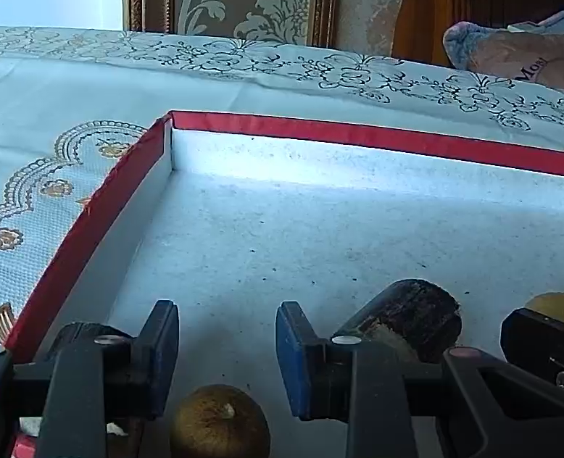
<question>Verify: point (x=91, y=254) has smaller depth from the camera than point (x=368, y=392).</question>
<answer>nope</answer>
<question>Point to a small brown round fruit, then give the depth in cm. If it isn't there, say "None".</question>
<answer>(x=219, y=427), 13.1cm</answer>
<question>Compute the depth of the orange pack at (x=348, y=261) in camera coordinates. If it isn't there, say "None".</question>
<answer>None</answer>
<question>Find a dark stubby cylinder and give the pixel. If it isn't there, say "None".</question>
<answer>(x=407, y=319)</answer>
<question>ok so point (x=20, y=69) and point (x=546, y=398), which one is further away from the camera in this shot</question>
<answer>The farther one is point (x=20, y=69).</answer>
